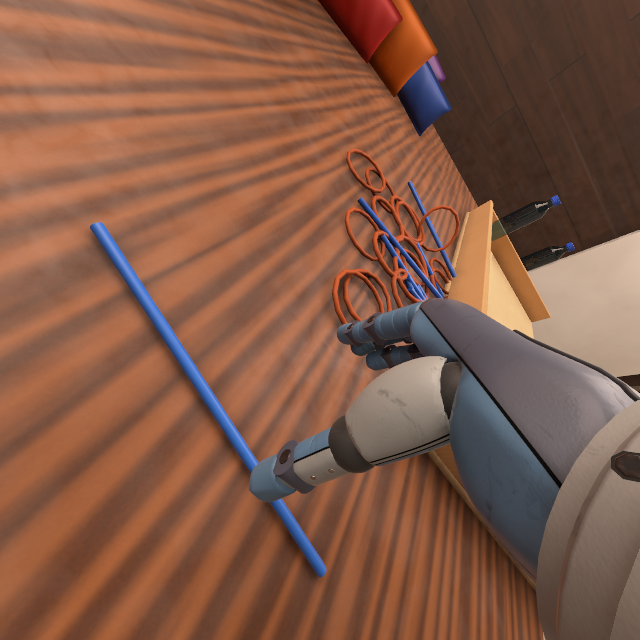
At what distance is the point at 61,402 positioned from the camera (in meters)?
0.18

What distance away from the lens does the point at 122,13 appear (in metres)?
0.31

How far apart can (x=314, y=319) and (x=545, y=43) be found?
1802mm

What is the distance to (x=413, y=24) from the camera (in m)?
0.83

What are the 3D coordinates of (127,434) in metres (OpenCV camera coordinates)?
(-0.138, 0.082, 0.196)

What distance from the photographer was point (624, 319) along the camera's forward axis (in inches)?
64.17

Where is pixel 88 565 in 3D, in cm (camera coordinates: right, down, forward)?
(-13.9, 14.8, 16.4)

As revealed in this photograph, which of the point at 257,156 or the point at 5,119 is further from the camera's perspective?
the point at 257,156

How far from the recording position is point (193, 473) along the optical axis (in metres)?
0.21

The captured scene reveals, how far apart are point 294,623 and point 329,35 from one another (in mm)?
1163

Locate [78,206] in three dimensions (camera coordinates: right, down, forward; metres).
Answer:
(-0.196, -0.092, 0.221)

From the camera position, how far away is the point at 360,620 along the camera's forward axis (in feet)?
0.88

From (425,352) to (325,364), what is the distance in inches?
10.08

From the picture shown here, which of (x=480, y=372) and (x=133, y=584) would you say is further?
(x=133, y=584)

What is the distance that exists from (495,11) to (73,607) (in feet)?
6.88

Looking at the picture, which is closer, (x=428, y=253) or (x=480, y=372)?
(x=480, y=372)

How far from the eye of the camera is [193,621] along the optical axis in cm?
18.7

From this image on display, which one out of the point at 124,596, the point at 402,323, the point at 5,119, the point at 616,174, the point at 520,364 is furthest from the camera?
the point at 616,174

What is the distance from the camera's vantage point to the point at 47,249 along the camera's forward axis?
0.653 ft

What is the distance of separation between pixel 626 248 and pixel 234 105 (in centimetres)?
204.8

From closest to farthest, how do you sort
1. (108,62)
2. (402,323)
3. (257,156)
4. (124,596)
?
(402,323)
(124,596)
(108,62)
(257,156)

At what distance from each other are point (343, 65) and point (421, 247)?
1.809 ft

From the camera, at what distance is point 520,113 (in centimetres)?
136.6
